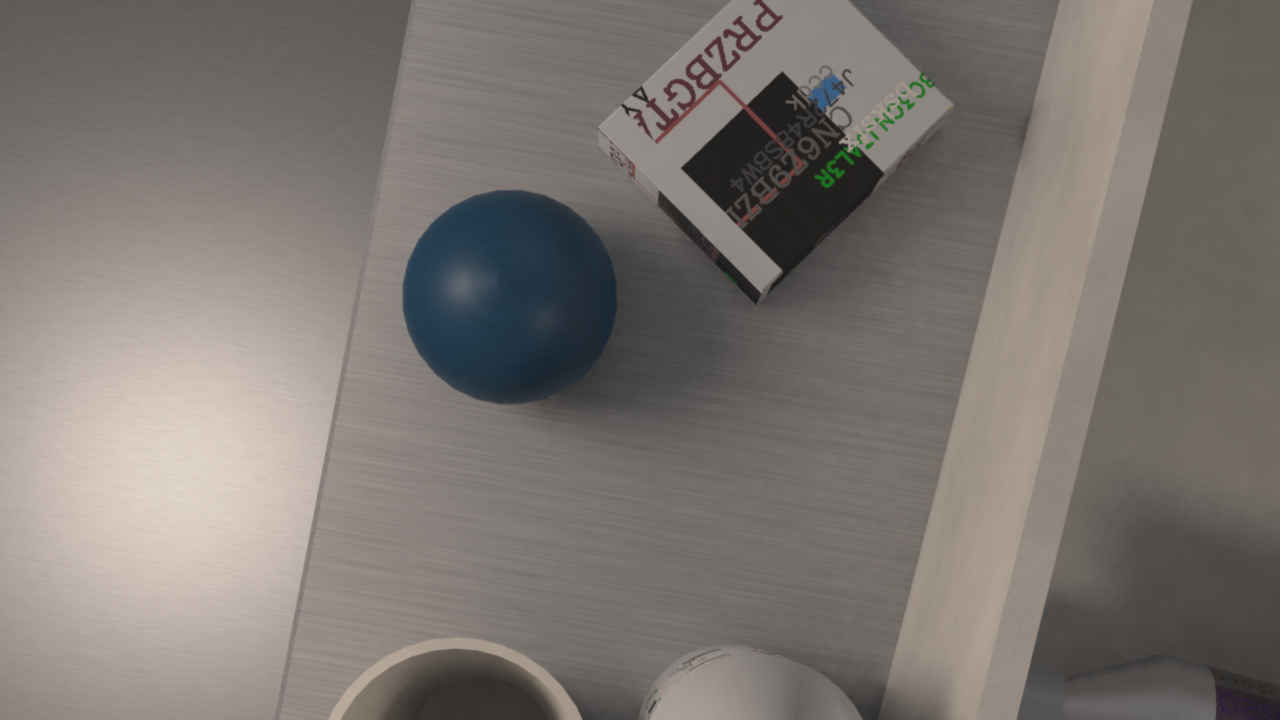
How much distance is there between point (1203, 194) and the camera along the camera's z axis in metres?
0.68

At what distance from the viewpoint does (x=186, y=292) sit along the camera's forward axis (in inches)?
54.21

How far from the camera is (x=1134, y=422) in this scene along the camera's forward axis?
669mm

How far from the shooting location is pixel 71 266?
137.8 centimetres

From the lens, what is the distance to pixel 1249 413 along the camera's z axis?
0.67m

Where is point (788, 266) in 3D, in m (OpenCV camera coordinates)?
(0.047, -0.029, 0.650)

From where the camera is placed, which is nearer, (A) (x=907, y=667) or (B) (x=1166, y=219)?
(A) (x=907, y=667)

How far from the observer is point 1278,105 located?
682 millimetres

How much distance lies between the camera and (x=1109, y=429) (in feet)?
2.19

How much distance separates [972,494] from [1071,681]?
7.8 centimetres

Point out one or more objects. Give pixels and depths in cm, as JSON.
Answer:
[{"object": "box", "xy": [773, 131], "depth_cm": 65.4}]

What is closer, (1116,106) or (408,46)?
(1116,106)

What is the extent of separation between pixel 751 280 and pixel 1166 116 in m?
0.15

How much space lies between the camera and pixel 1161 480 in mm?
667

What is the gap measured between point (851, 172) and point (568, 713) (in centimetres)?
20.3

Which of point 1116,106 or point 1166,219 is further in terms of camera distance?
point 1166,219

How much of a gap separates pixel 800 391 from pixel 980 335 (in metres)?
0.06

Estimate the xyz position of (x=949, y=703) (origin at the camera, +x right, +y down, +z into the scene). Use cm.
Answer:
(8.0, 8.9, 53.5)
